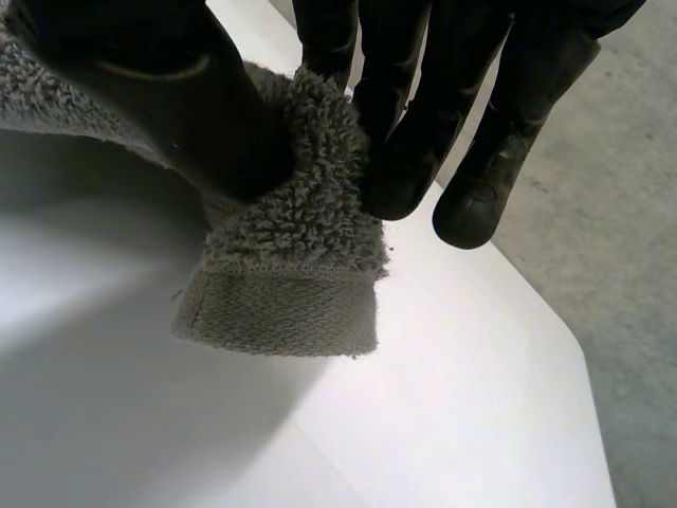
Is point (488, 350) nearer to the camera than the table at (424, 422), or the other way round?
The table at (424, 422)

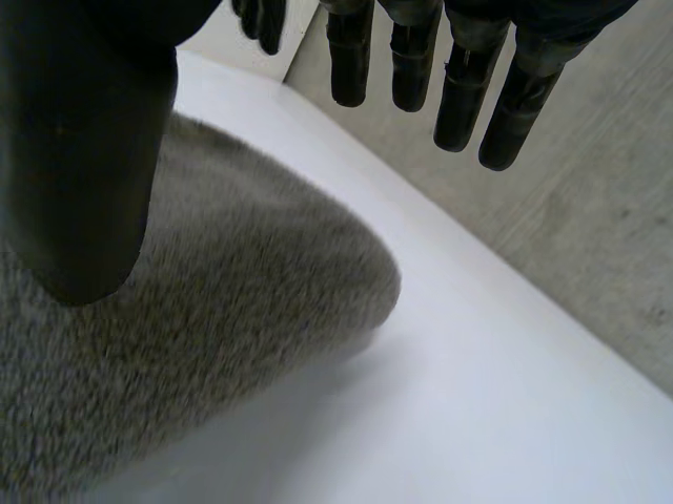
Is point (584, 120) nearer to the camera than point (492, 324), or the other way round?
Point (492, 324)

